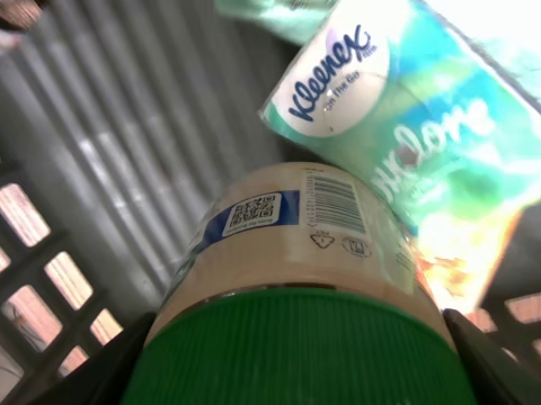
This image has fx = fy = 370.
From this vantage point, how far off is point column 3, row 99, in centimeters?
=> 15.5 centimeters
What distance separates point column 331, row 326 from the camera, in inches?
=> 2.4 inches
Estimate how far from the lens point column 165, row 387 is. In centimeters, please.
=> 6.1 centimeters
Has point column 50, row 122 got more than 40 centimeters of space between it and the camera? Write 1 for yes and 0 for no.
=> 0
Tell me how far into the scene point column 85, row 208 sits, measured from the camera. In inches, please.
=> 7.0 inches
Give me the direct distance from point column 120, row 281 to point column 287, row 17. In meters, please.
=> 0.149 meters
